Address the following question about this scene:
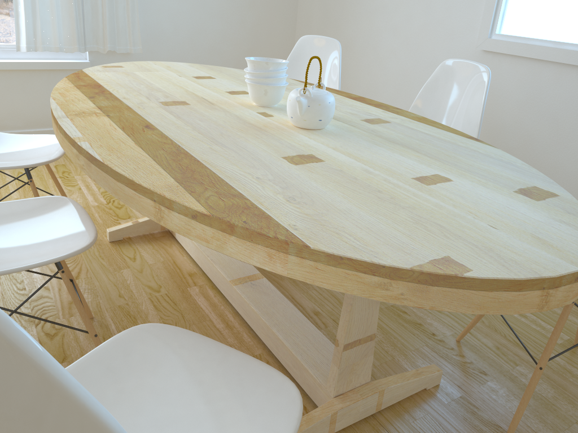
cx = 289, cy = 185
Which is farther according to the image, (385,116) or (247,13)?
(247,13)

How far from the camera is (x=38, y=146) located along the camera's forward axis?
1963 mm

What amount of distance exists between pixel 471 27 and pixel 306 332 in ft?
6.83

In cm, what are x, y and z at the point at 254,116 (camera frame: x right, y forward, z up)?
(-11, 159, 22)

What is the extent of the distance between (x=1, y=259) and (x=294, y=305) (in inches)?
40.7

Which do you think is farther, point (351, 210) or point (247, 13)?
point (247, 13)

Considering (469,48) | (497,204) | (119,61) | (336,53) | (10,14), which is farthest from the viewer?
(119,61)

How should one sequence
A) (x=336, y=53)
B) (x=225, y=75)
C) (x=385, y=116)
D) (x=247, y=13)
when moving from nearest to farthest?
(x=385, y=116) → (x=225, y=75) → (x=336, y=53) → (x=247, y=13)

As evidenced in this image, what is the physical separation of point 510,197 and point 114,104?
3.90 ft

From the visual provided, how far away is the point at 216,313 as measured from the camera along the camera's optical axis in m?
1.81

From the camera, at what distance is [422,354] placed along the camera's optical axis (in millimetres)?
1693

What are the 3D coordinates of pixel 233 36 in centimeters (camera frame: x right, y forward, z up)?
(-44, 399, 119)

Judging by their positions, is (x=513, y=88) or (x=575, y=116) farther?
(x=513, y=88)

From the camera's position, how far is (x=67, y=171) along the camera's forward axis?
9.79 feet

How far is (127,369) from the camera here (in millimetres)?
883

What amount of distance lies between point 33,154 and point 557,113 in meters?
2.39

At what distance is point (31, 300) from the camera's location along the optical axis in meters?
1.79

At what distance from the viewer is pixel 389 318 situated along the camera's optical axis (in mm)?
1870

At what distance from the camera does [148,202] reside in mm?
986

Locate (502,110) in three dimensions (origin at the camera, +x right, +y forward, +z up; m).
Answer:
(1.17, 2.73, 0.41)

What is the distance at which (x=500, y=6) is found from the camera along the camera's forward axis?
2627 millimetres

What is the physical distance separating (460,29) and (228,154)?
2.19m

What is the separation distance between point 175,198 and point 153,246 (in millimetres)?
1366
